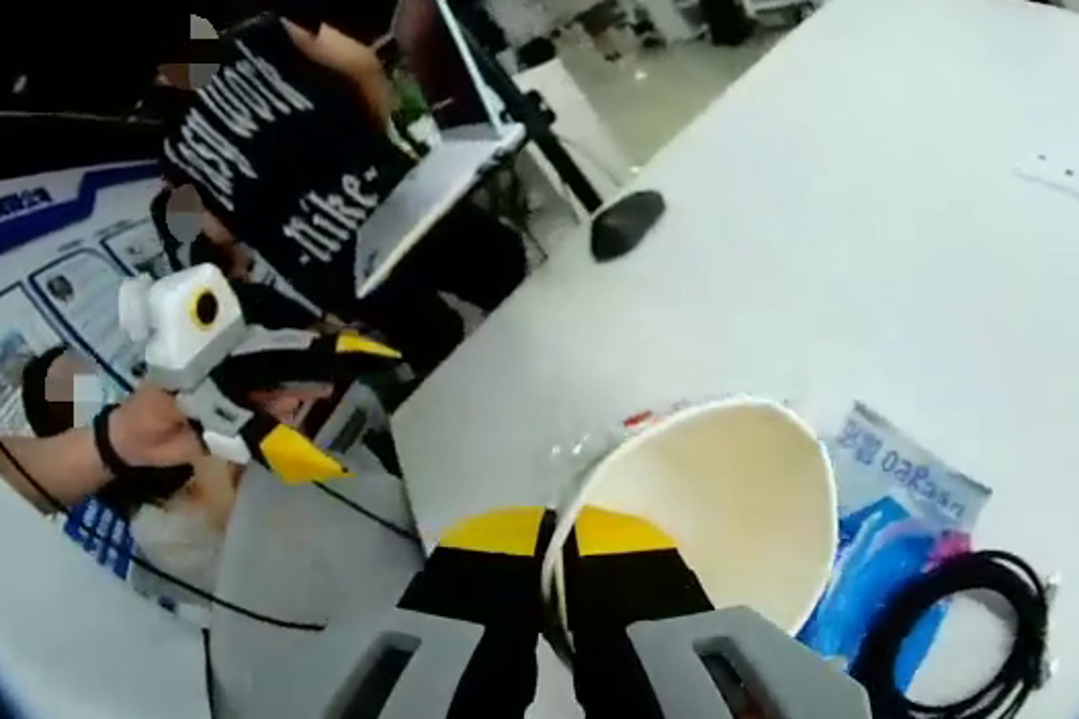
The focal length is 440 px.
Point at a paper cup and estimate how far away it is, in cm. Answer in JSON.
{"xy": [717, 502], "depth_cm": 12.2}
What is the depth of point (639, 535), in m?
0.09
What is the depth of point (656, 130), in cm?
230.9
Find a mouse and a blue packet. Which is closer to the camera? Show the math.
Mouse: pixel (627, 220), depth ≈ 44.7 cm
Blue packet: pixel (875, 547), depth ≈ 12.5 cm
Comparison: 12.5 < 44.7
Closer to the camera: blue packet
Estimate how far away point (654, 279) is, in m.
0.40
